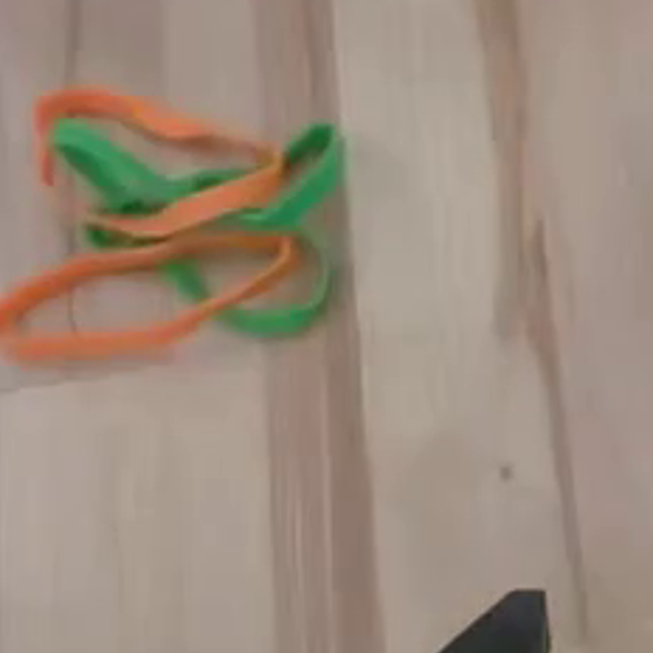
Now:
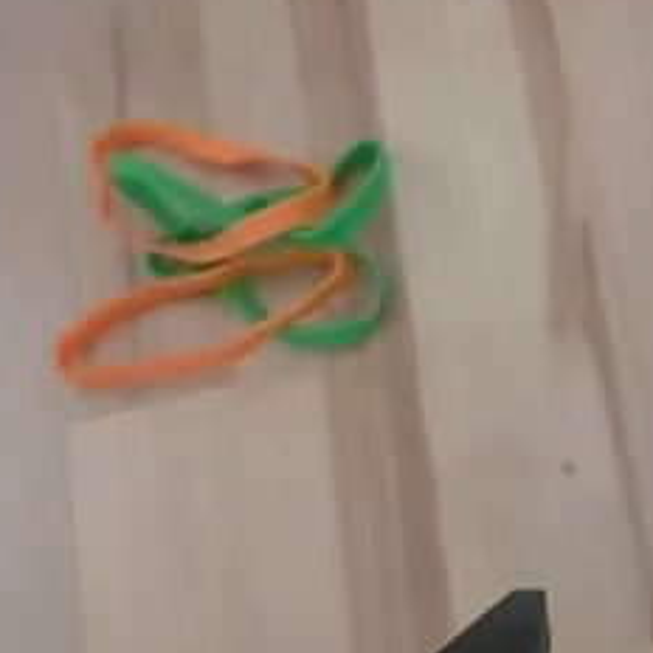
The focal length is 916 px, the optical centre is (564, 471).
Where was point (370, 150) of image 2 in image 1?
[323, 135]
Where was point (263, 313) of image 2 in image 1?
[205, 294]
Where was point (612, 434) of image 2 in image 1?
[552, 439]
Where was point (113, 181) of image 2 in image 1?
[57, 147]
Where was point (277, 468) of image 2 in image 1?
[211, 453]
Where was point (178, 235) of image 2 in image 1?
[121, 207]
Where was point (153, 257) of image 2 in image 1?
[94, 228]
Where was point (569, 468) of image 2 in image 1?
[508, 471]
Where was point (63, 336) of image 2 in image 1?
out of view
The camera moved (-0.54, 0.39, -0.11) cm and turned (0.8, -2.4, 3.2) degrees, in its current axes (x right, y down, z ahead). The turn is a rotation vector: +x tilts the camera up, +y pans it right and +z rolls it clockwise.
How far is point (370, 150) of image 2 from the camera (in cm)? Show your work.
Same point in image 1: (323, 135)
Lens distortion: small
Without the rotation = (323, 135) rotated by (-0.8, 2.4, -3.2) degrees = (347, 166)
Parallax in x = 347 - 370 = -23 px
Pixels from centre = 347 - 564 = -217 px
Depth = (focal length * move right - pixels from centre * move ahead) / parallax = (916 * (-0.54) - (-217) * (-0.11)) / (-23) = (-494.64 - 23.87) / (-23) = -518.51 / (-23) = 22.5 cm
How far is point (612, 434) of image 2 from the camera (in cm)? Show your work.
Same point in image 1: (552, 439)
Lens distortion: small
Without the rotation = (552, 439) rotated by (-0.8, 2.4, -3.2) degrees = (589, 451)
Parallax in x = 589 - 612 = -23 px
Pixels from centre = 589 - 564 = 25 px
Depth = (focal length * move right - pixels from centre * move ahead) / parallax = (916 * (-0.54) - 25 * (-0.11)) / (-23) = (-494.64 - (-2.75)) / (-23) = -491.89 / (-23) = 21.4 cm
